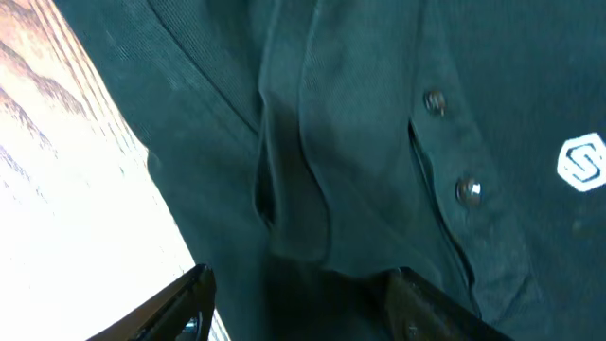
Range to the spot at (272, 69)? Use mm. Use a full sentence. In camera coordinates, the spot at (272, 69) has a depth of 109 mm.
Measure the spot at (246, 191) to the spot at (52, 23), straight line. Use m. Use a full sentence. Measured point to point, the spot at (246, 191) and the spot at (52, 23) are 0.114 m apart.
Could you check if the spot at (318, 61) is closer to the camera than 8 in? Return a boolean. True
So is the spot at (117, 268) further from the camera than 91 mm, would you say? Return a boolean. True
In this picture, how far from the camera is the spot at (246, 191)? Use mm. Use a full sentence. The range from the camera to the spot at (246, 191) is 116 mm.
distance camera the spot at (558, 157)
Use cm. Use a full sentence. The distance between the lens and the spot at (558, 157) is 12.8 cm.
